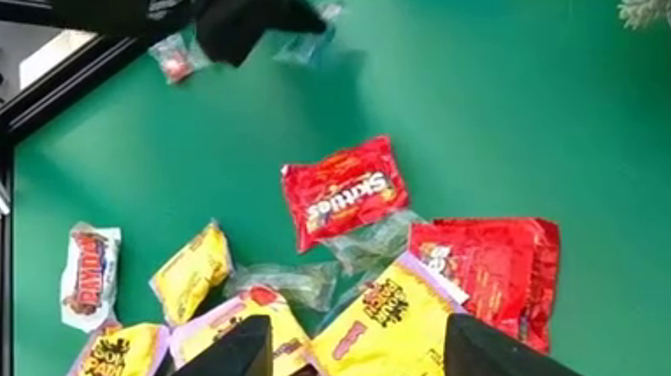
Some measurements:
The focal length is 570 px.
What horizontal direction, left or right, takes the candy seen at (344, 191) to the large yellow packet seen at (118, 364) in this picture?
A) right
B) left
=> B)
For moving the large yellow packet to the candy, state the direction in the image: up or down.
A) up
B) down
=> A)
Does the candy have a width larger than 60 mm?
A) Yes
B) No
=> A)
